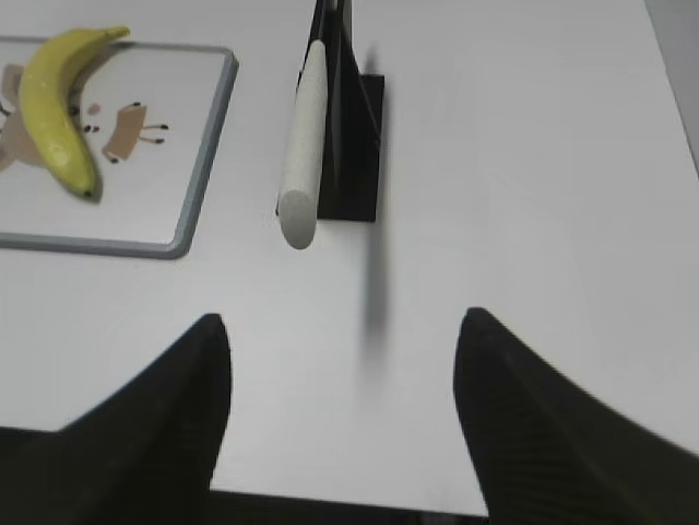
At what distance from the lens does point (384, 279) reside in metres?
0.387

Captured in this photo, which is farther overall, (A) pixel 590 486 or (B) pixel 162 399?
(B) pixel 162 399

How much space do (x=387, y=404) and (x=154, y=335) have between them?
6.47 inches

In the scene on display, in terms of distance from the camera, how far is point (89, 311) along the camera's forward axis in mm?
378

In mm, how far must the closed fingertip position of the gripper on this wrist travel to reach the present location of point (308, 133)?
167

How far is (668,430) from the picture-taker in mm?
336

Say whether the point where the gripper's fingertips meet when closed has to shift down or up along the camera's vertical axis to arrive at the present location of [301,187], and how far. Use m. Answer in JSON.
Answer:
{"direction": "up", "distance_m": 0.050}

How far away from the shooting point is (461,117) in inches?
18.16

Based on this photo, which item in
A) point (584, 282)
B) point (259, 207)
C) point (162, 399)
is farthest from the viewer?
point (259, 207)

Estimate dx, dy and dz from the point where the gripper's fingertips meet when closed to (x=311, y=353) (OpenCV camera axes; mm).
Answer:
(-26, 49, 240)

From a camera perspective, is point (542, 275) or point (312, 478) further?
point (542, 275)

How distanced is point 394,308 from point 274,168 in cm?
15.4

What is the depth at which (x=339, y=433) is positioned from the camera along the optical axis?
33.7cm

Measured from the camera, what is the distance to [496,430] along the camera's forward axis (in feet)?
0.317

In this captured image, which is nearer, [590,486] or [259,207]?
[590,486]

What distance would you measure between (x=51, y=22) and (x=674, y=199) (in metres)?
0.579

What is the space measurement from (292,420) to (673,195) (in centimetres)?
33.3

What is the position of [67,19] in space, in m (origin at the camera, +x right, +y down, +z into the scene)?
(-0.277, -0.217, 0.525)

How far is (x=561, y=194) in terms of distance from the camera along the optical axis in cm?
42.1

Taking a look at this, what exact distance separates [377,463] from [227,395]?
240mm

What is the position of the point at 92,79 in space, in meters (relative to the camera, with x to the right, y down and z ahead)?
(-0.229, -0.144, 0.477)

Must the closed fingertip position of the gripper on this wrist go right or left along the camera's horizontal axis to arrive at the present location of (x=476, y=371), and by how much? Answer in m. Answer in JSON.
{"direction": "right", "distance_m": 0.026}

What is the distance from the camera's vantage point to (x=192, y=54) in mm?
492

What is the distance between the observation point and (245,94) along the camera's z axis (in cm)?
47.7

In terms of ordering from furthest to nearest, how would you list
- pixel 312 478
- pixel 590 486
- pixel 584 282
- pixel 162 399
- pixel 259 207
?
pixel 259 207 > pixel 584 282 > pixel 312 478 > pixel 162 399 > pixel 590 486

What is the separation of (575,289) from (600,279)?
21 mm

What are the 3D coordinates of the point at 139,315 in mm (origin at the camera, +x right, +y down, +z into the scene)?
(-148, 51, 376)
